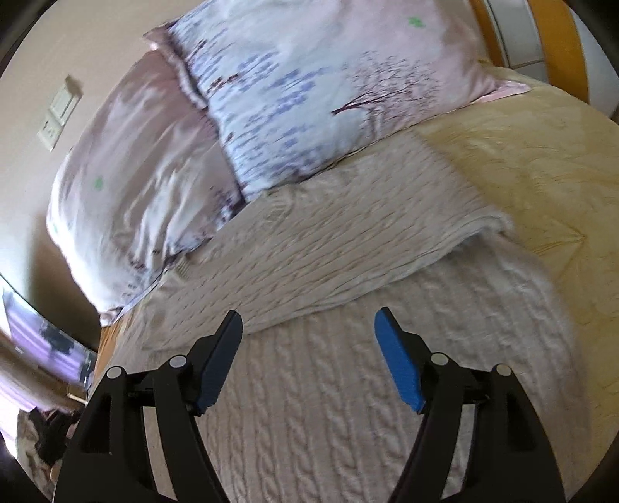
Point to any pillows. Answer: (309, 96)
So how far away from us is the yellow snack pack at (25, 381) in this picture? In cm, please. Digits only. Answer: not in view
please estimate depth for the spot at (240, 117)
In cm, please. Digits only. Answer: 25.8
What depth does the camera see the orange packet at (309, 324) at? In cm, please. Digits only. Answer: not in view
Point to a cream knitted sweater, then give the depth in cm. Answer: (348, 387), 12.4 centimetres
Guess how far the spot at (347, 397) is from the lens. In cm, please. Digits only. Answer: 12.0
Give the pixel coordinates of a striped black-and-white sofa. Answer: striped black-and-white sofa not visible
